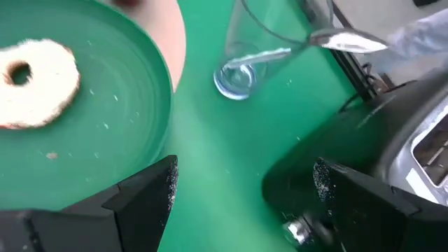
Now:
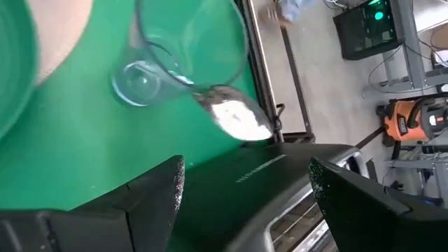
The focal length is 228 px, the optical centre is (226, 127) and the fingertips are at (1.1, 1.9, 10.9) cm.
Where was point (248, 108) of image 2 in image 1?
[352, 34]
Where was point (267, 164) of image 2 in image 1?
[380, 107]
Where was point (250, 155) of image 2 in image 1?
[353, 112]
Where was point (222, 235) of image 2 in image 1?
[365, 161]
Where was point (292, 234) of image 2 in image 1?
[439, 163]
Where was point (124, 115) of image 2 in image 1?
[232, 108]
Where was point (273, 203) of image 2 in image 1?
[407, 125]
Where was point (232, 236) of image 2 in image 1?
[376, 158]
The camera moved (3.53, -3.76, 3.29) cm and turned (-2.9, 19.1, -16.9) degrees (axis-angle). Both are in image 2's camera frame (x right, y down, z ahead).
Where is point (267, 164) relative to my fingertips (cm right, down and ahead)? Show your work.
Same point in image 1: (380, 107)
Lens distortion: small
With the camera's turn undone = (380, 107) rotated by (2.9, -19.1, 16.9) degrees = (289, 128)
Parallax in y = 128 - 164 = -36 px
Pixels from centre = 128 - 127 = 1 px
Depth = (focal length * move down - pixels from centre * move ahead) / parallax = (228 * (-3.76) - 1 * 3.29) / (-36) = (-857.28 - 3.29) / (-36) = -860.57 / (-36) = 23.9 cm
Right of the camera = (x - centre x) * depth / focal length = (267 - 226) * 23.9 / 228 = 4.3 cm
Down from the camera = (y - centre y) * depth / focal length = (164 - 127) * 23.9 / 228 = 3.9 cm
From the fingertips = (right, down, depth) - fingertips = (4.3, 3.9, 23.9) - (1.1, 1.9, 10.9) = (3.2, 2.0, 13.0) cm
If I closed now, would that point be between the fingertips? no
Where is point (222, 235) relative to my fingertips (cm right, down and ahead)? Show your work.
Same point in image 1: (365, 161)
Lens distortion: small
With the camera's turn undone = (365, 161) rotated by (2.9, -19.1, 16.9) degrees = (264, 170)
Parallax in y = 170 - 235 = -65 px
Pixels from centre = 170 - 127 = 43 px
Depth = (focal length * move down - pixels from centre * move ahead) / parallax = (228 * (-3.76) - 43 * 3.29) / (-65) = (-857.28 - 141.47) / (-65) = -998.75 / (-65) = 15.4 cm
Right of the camera = (x - centre x) * depth / focal length = (222 - 226) * 15.4 / 228 = -0.3 cm
Down from the camera = (y - centre y) * depth / focal length = (235 - 127) * 15.4 / 228 = 7.3 cm
From the fingertips = (right, down, depth) - fingertips = (-0.3, 7.3, 15.4) - (1.1, 1.9, 10.9) = (-1.4, 5.4, 4.5) cm
If I closed now, would that point be between the fingertips? no
